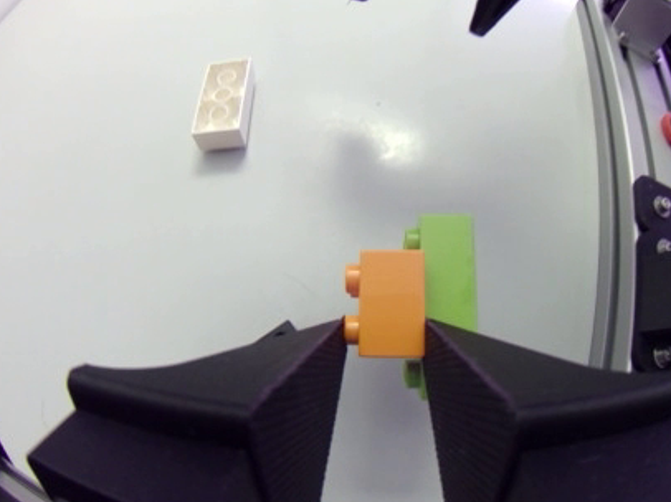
estimated width of the orange brick @ (385, 278): 2.1 cm.
the orange brick @ (385, 278) z-depth: 12.3 cm.
